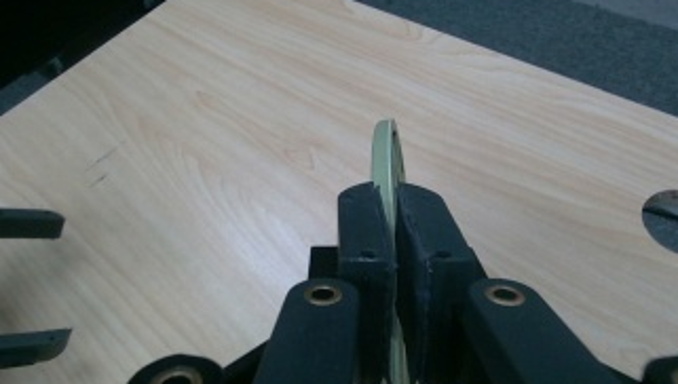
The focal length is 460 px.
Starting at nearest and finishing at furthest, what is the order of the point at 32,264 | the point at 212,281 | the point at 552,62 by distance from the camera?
the point at 212,281 → the point at 32,264 → the point at 552,62

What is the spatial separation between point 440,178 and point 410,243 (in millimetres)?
257

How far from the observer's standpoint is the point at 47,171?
409 mm

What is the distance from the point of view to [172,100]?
0.434 metres

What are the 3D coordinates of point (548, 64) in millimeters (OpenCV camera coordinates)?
(550, -336, 1193)

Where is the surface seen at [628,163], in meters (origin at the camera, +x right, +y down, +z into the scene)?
(0.203, -0.020, 0.317)

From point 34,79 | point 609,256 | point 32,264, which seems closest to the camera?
point 609,256

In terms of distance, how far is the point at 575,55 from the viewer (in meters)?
1.192

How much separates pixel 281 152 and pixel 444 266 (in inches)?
12.04

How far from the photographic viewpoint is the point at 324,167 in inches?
14.11

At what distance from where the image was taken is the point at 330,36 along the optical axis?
0.450m

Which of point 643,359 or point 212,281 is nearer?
point 643,359

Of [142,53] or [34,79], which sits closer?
[142,53]

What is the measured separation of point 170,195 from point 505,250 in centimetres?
25.7

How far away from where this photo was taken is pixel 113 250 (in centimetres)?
34.9

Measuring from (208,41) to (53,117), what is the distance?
0.551 feet

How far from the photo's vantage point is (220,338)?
294 millimetres

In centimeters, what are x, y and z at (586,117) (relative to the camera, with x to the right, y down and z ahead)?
(18.9, -5.7, 34.6)

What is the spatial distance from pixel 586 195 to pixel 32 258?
1.353ft

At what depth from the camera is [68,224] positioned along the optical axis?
1.216ft

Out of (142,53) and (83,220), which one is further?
(142,53)

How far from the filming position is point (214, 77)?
44.3cm

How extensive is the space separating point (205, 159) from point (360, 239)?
32.2 cm
